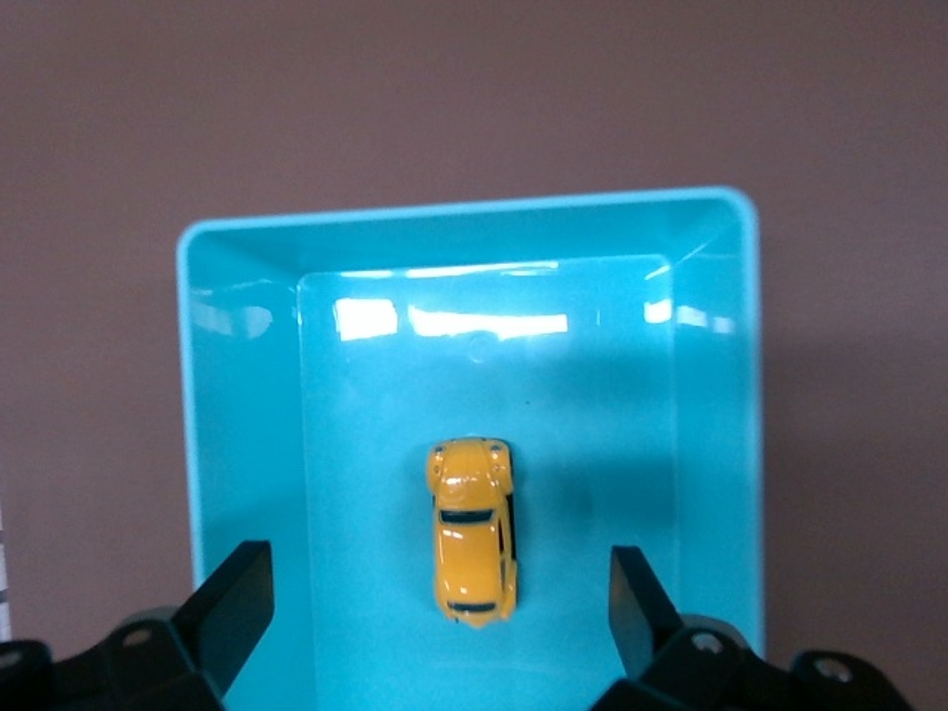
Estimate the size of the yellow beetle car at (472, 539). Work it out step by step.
Actual size ~ 10.5 cm
Edge pixels: (467, 439), (477, 627)
Size in the image = sqrt((477 - 467)**2 + (627 - 439)**2) = 188 px
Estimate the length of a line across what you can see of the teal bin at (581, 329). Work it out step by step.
Actual size ~ 24.8 cm
Edge pixels: (188, 473), (760, 441)
Size in the image = sqrt((760 - 188)**2 + (473 - 441)**2) = 573 px
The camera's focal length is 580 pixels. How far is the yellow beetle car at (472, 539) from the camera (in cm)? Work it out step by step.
Depth = focal length * actual size / size in the image = 580 * 10.5 / 188 = 32.4 cm
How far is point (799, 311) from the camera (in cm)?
31.8
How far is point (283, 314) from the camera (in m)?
0.335
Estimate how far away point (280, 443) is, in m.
0.328
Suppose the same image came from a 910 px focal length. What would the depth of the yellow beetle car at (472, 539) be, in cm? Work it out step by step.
Depth = focal length * actual size / size in the image = 910 * 10.5 / 188 = 50.8 cm
